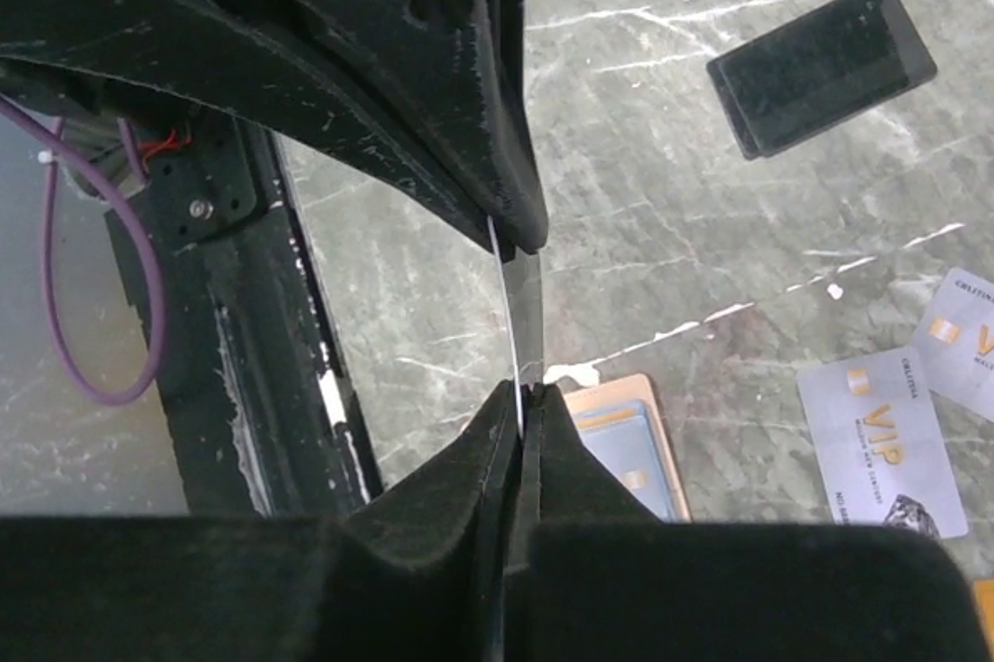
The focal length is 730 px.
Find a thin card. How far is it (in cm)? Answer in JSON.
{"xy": [885, 471], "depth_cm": 32.7}
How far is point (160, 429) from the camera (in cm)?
44.1
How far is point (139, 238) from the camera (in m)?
0.427
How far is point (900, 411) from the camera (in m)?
0.327
